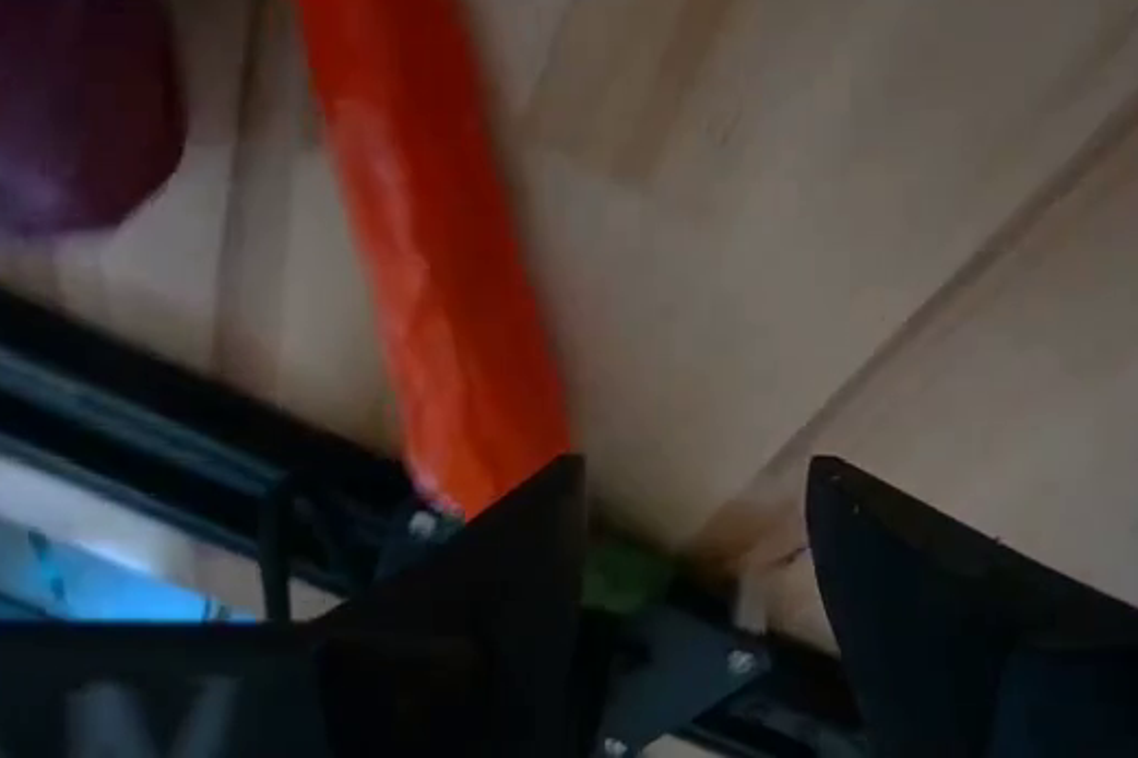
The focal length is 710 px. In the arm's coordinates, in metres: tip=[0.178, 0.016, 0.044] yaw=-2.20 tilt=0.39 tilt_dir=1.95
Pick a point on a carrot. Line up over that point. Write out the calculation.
Carrot: pixel (433, 300)
Going straight down, the gripper lands at: (752, 278)
Error right in the image: about -0.063 m
Error up in the image: about 0.005 m, ignoring height (the point only appears below the landing spot because of the viewpoint)
Image right, in the arm's axes = (cos(yaw), sin(yaw)) = (cos(-2.20), sin(-2.20)) = (-0.589, -0.808)
Image up, in the arm's axes = (-sin(yaw), cos(yaw)) = (0.808, -0.589)
Move = error right * image right + error up * image up = -0.063 * (-0.589, -0.808) + 0.005 * (0.808, -0.589) = (0.041, 0.048) m
Target = tip + move = (0.178, 0.016) + (0.041, 0.048) = (0.219, 0.064) m
Length of the move = sqrt(0.041^2 + 0.048^2) = 0.063 m
Lined up before the move (within 0.02 m)? 0.063 >= 0.02, so no
